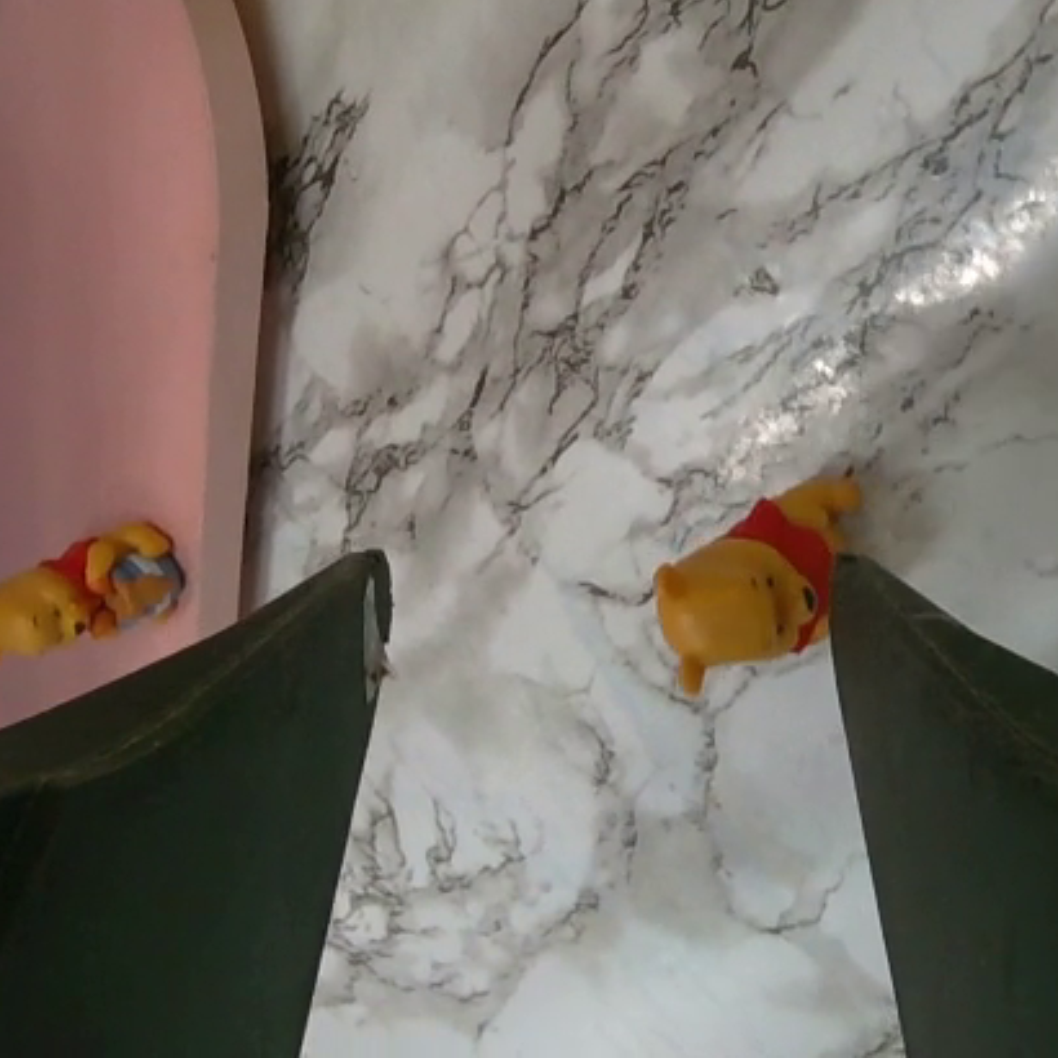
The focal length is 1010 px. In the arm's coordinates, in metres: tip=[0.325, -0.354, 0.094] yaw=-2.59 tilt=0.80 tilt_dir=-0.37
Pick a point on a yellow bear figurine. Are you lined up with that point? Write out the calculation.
Yellow bear figurine: pixel (747, 594)
Where the gripper would land if it went straight down: (811, 458)
Gap right in the picture ≈ 0.006 m (as if seen from straight overhead; perspective puts the point's pixel left of the landing spot)
Gap up in the picture ≈ -0.014 m
Picture right, in the arm's axes = (cos(yaw), sin(yaw)) = (cos(-2.59), sin(-2.59)) = (-0.852, -0.524)
Picture up, in the arm's axes = (-sin(yaw), cos(yaw)) = (0.524, -0.852)
Move = gap right × picture right + gap up × picture up = 0.006 × (-0.852, -0.524) + (-0.014) × (0.524, -0.852) = (-0.012, 0.009) m
Target = tip + move = (0.325, -0.354) + (-0.012, 0.009) = (0.313, -0.345) m
Length of the move = √((-0.012)² + 0.009²) = 0.015 m
Lined up (within 0.02 m)? 0.015 < 0.02, so yes
